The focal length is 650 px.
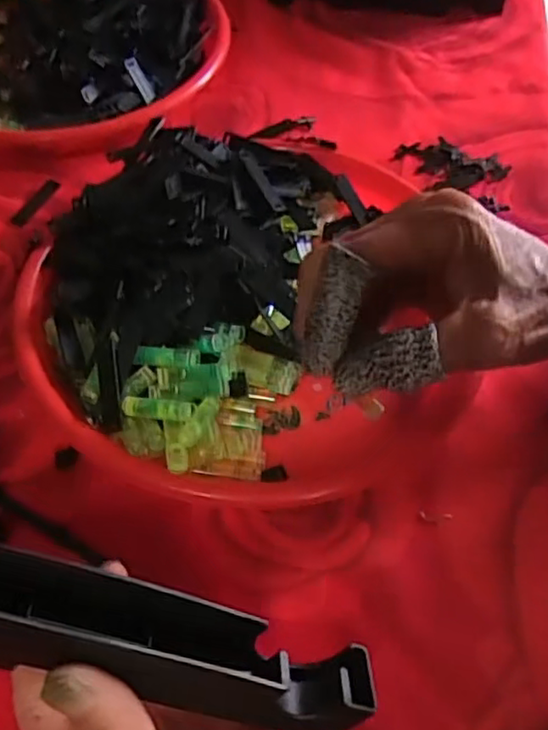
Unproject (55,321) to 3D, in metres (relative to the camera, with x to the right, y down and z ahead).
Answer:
(-0.116, -0.023, 0.338)

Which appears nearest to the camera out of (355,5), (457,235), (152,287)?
(457,235)

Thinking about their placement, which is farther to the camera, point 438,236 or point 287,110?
point 287,110

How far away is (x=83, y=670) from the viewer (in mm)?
184

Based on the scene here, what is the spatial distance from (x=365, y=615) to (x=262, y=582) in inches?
1.92

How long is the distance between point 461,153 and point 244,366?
0.246 m

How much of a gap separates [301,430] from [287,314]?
65 mm

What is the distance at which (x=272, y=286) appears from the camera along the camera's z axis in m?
0.357

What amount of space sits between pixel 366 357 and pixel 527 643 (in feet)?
0.493

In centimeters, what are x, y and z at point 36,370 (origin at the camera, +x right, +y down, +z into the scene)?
(-12.2, 0.3, 32.6)

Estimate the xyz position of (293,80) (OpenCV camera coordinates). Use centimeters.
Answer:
(1.4, -22.0, 51.6)

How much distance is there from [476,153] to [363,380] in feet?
0.952

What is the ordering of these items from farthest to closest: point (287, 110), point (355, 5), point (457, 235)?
point (355, 5) > point (287, 110) > point (457, 235)

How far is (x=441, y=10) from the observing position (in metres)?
0.641

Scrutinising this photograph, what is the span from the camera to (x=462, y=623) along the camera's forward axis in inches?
11.44

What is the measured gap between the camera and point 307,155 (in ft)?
1.399

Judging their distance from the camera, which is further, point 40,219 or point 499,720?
point 40,219

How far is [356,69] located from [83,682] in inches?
18.90

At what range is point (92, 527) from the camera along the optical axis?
12.27 inches

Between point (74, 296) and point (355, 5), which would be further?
point (355, 5)

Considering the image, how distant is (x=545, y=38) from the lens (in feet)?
1.888

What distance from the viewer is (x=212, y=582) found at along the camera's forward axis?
0.302 m

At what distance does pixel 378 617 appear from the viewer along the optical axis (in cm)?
29.1
